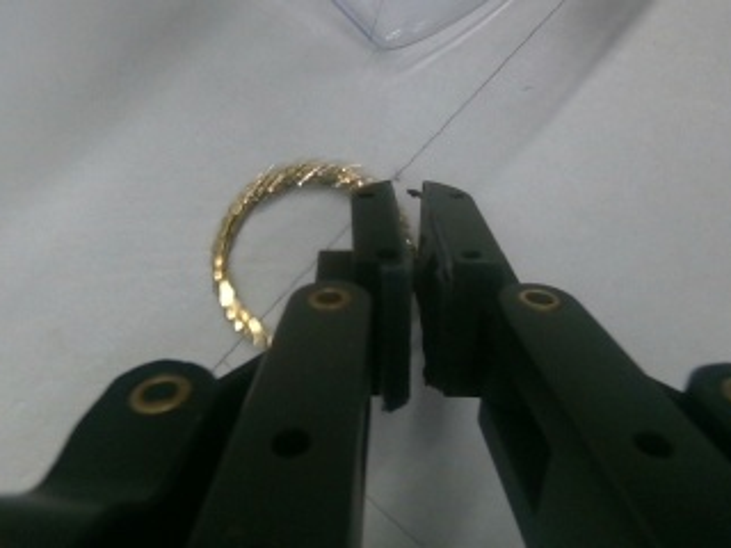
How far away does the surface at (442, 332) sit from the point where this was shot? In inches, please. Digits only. 3.3
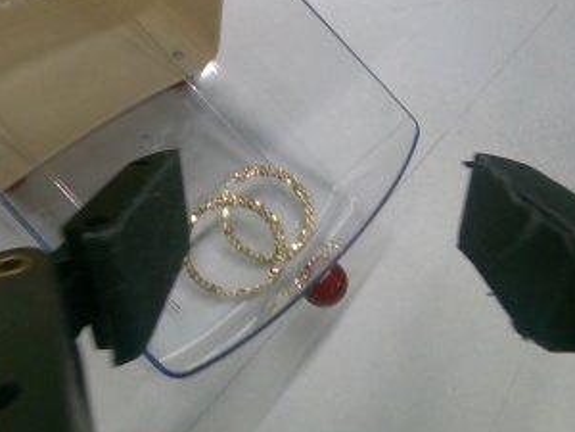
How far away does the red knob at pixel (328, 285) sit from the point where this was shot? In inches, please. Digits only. 5.7
